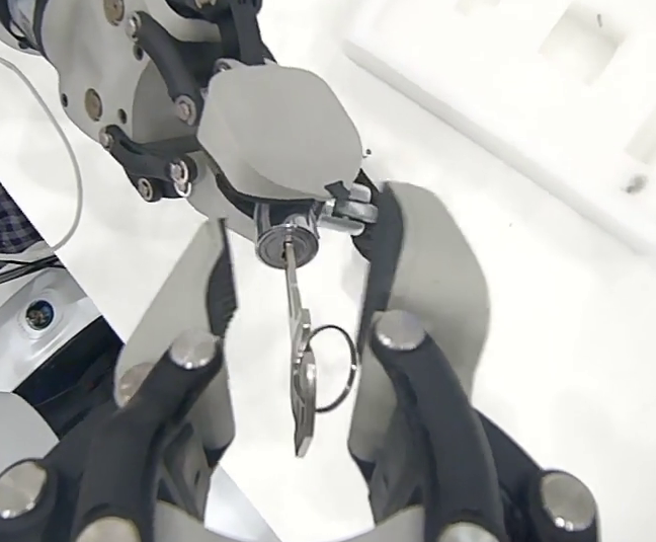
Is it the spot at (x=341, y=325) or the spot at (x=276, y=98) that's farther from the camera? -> The spot at (x=341, y=325), it's more distant.
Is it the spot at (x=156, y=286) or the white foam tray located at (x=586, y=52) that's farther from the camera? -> The spot at (x=156, y=286), it's more distant.
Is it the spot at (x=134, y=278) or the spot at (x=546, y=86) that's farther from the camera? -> The spot at (x=134, y=278), it's more distant.
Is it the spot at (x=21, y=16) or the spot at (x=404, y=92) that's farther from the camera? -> The spot at (x=404, y=92), it's more distant.
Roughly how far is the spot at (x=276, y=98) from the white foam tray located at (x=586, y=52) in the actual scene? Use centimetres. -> About 34.0 cm.
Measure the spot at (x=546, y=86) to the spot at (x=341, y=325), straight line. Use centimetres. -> About 26.1 cm apart.
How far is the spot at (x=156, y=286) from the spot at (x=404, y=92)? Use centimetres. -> 29.1 cm
